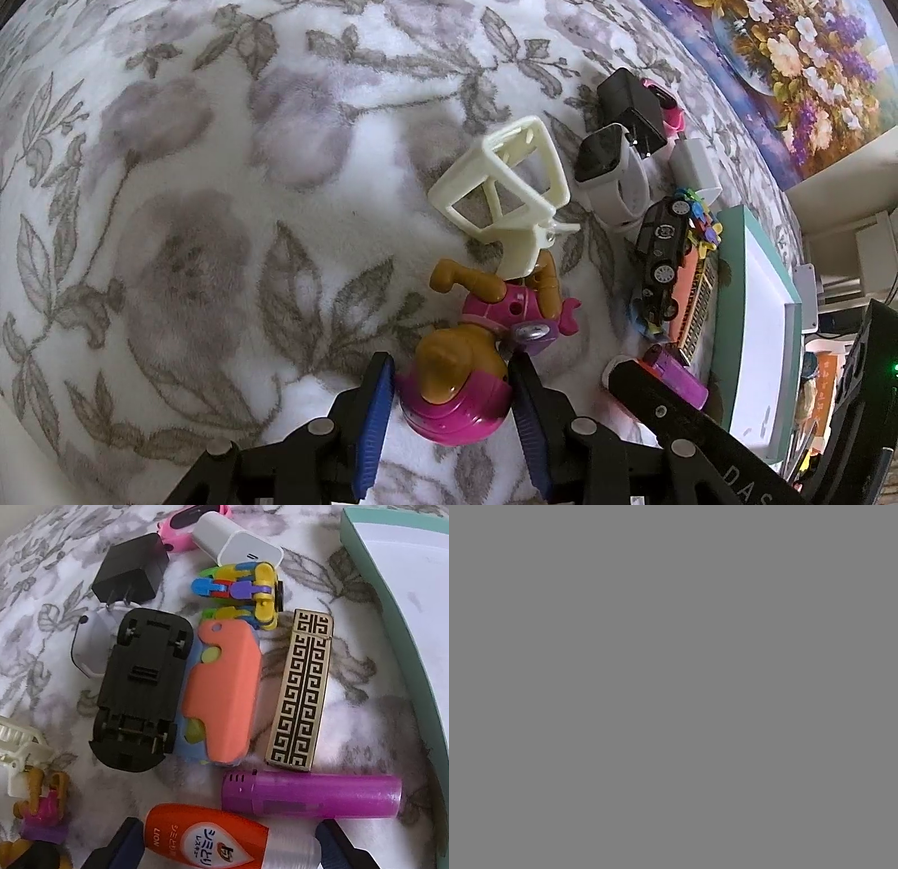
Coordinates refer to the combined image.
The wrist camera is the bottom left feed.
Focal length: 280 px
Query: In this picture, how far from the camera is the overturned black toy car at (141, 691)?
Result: 11.2 centimeters
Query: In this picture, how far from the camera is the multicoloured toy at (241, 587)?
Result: 12.5 centimeters
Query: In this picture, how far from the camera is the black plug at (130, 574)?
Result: 15.1 centimeters
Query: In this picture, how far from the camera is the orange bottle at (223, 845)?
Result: 9.2 centimeters
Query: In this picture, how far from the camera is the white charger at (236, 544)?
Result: 13.7 centimeters
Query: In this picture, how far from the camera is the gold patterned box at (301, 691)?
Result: 11.8 centimeters
